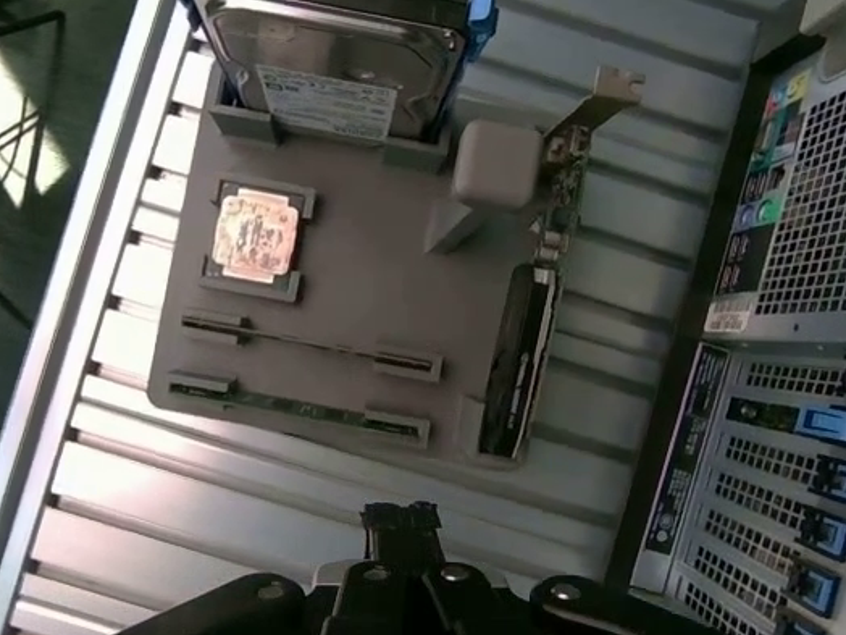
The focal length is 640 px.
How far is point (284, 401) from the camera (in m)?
0.361
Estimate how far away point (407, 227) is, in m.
0.366
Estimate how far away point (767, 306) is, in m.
0.309
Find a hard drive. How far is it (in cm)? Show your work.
Location: (352, 52)
Edge pixels: (194, 11), (461, 68)
Size in pixels = √((461 − 194)² + (68 − 11)²) = 273 px
Real size ≈ 10.6 cm
Distance from the camera = focal length × real size / size in pixels = 640 × 10.6 / 273 = 24.8 cm
